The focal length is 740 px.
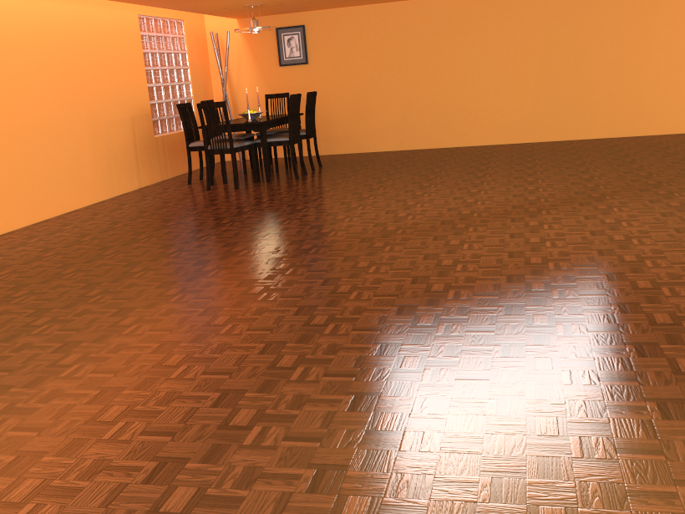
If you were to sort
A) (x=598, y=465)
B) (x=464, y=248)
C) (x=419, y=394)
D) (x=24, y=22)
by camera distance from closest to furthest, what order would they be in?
1. (x=598, y=465)
2. (x=419, y=394)
3. (x=464, y=248)
4. (x=24, y=22)

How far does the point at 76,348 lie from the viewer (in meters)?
2.84

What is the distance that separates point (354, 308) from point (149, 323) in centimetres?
85

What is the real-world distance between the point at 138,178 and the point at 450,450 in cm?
616

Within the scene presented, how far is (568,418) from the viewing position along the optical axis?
77.4 inches

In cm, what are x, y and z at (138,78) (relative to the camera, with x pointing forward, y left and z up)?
(745, 207, 181)

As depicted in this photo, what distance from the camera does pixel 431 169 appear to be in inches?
275

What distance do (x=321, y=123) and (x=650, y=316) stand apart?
6761mm

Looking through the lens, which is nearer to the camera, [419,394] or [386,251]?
[419,394]

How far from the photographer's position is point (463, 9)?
8302 mm

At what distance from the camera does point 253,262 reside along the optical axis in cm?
397

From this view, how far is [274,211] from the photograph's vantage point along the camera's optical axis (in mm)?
5436

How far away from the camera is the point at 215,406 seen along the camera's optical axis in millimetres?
2227

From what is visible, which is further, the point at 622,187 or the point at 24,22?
the point at 24,22

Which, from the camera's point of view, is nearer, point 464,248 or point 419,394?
point 419,394

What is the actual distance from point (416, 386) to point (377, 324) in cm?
60

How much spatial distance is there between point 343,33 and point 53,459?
7.44m

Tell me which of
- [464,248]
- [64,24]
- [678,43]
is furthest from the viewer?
[678,43]

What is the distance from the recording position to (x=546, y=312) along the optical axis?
2.79 meters

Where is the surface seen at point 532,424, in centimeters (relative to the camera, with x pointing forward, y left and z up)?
(195, -50, -44)

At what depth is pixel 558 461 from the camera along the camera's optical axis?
5.78 ft

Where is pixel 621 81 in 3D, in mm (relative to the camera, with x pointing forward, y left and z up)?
(8111, -3084, 1936)

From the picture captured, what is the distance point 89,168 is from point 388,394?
514cm
